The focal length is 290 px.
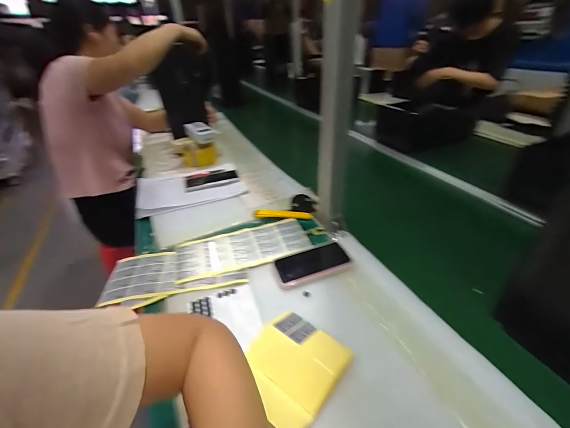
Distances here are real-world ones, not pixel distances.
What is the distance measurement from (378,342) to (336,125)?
1.502 ft

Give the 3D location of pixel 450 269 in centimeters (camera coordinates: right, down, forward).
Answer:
(47.5, 15.9, 82.4)

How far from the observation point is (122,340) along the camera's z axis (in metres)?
0.221

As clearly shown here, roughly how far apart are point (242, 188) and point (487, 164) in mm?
955

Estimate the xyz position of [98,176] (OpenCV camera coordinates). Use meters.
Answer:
(-0.691, -0.139, 1.058)

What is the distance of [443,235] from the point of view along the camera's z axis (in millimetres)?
799

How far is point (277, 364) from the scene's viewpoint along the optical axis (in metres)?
0.382

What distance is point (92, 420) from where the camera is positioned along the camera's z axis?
0.194 metres

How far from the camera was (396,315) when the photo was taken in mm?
443

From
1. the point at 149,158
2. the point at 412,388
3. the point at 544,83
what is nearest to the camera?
the point at 412,388

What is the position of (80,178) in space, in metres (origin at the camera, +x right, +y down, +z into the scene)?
(-0.756, -0.129, 1.055)

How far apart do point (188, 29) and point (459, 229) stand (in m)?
1.007

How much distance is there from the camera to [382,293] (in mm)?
471

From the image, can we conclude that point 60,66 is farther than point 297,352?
Yes

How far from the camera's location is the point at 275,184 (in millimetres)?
847

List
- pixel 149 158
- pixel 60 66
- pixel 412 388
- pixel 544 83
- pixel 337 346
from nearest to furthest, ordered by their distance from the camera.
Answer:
1. pixel 412 388
2. pixel 337 346
3. pixel 60 66
4. pixel 149 158
5. pixel 544 83

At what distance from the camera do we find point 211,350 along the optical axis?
0.945ft

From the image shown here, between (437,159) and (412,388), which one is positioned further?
(437,159)

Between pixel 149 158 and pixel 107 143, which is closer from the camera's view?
pixel 107 143

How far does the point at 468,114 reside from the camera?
1.130m

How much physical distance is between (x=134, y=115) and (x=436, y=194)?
1257 mm

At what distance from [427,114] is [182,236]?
962 millimetres

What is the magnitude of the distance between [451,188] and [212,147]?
734mm
